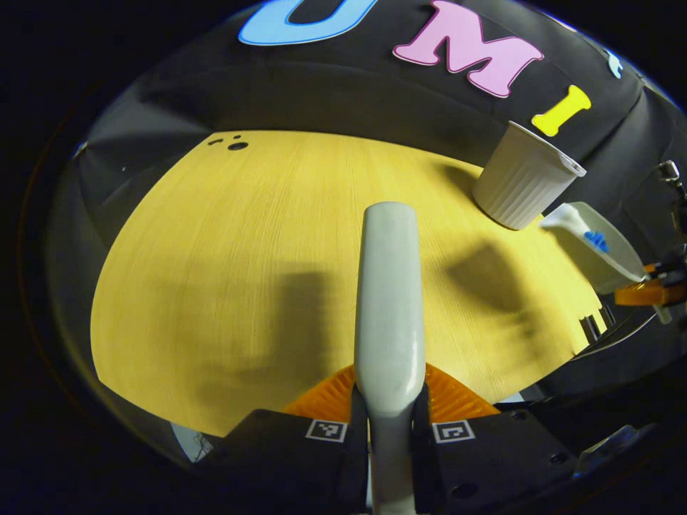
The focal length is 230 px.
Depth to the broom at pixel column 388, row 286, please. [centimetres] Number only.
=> 11.9
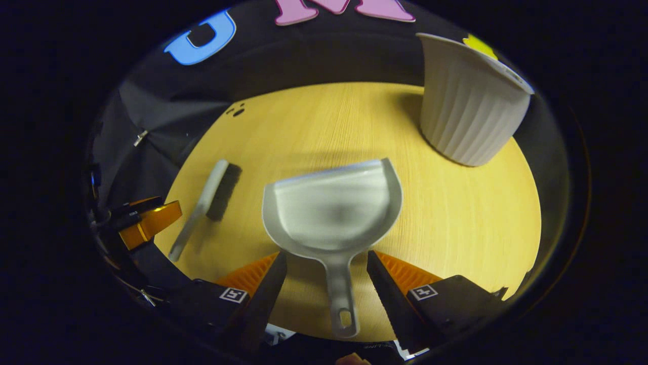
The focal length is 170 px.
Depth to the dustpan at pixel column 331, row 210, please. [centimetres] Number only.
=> 20.2
